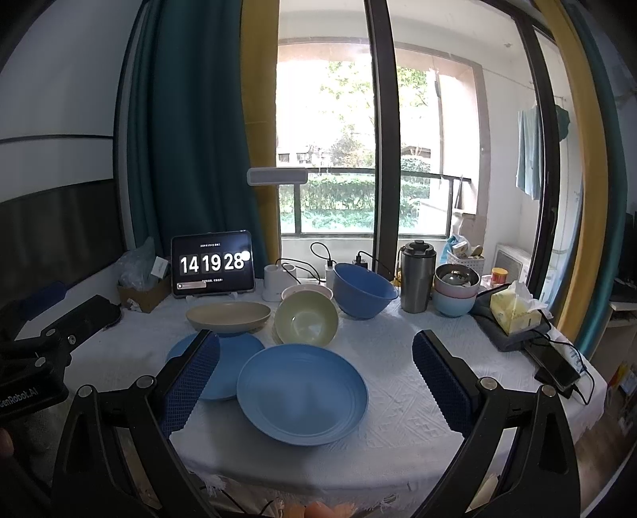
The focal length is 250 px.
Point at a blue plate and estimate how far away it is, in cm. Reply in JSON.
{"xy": [302, 392], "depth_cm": 33.8}
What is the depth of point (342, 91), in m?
1.39
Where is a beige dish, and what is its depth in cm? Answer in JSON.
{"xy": [227, 316], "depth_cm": 56.5}
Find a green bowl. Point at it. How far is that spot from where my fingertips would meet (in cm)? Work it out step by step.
Where the fingertips would meet: pixel (317, 327), depth: about 12.9 cm
Green bowl: pixel (305, 317), depth: about 50.1 cm
Forward = object depth - fingertip depth = 50.1 - 12.9 = 37.2 cm
Right of the fingertips: about -2.1 cm
Down from the fingertips: about 8.4 cm
Straight-line distance = sqrt(forward^2 + right^2 + down^2) = sqrt(37.2^2 + (-2.1)^2 + 8.4^2) = 38.2 cm
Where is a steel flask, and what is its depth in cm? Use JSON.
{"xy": [417, 282], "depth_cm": 54.5}
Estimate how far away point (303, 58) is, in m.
1.30
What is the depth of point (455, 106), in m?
1.85
